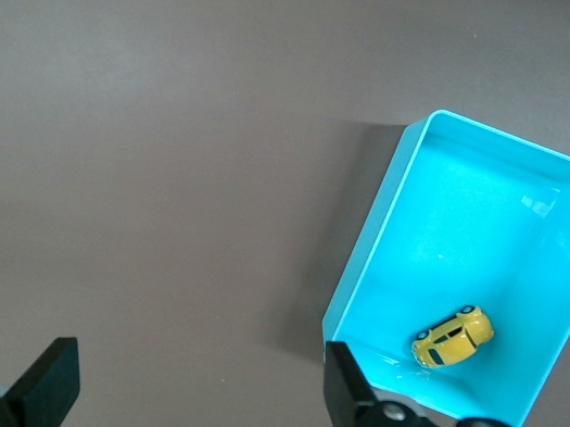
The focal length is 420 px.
Report the depth value at the yellow beetle car near (451, 341). Use centimetres. Digits only. -> 53.2
Can you estimate how long the yellow beetle car near (451, 341) is? Use centimetres. Digits only. -> 10.4
Find the distance between the turquoise bin near (472, 220) and the camera. Use centimetres. Digits only. -> 55.0
